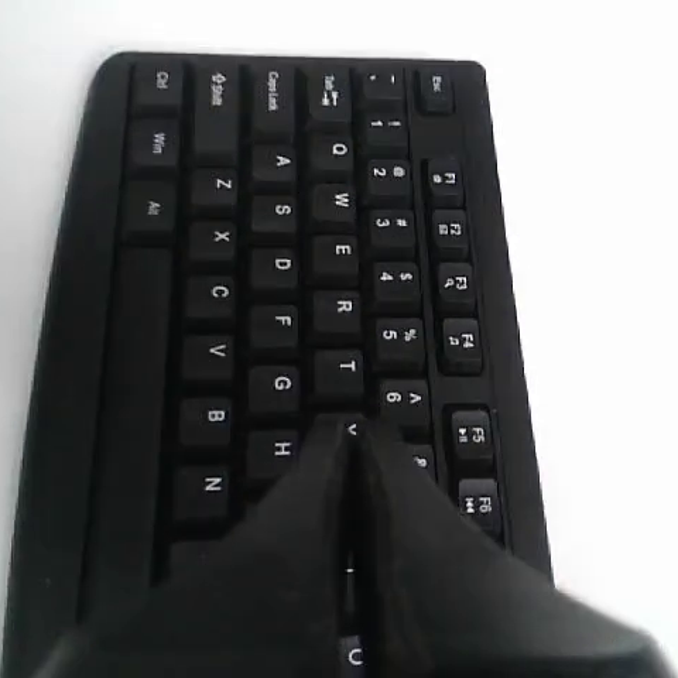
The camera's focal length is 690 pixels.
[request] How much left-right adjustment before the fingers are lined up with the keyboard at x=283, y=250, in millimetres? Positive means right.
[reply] -19
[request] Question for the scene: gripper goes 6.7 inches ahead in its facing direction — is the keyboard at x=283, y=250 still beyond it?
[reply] no
